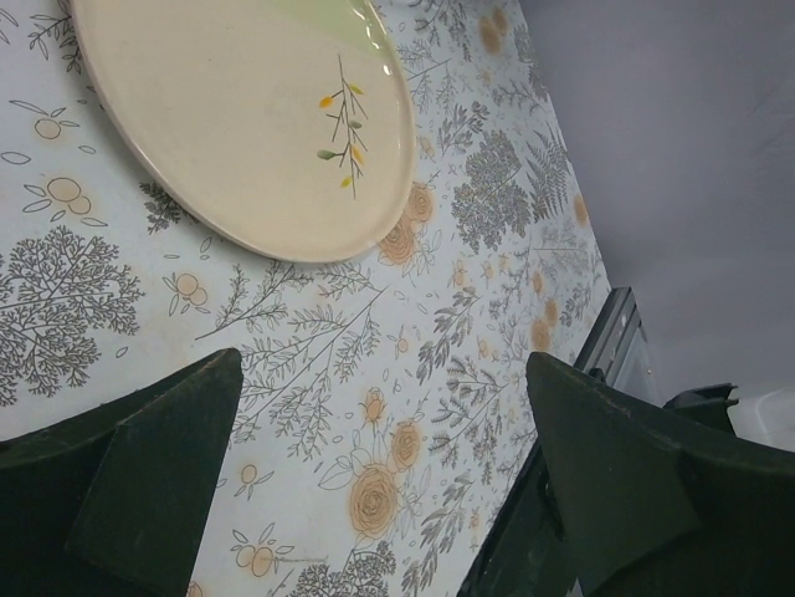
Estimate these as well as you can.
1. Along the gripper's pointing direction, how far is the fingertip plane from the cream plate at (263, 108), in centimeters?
16.1 centimeters.
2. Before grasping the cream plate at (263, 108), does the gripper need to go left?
Yes.
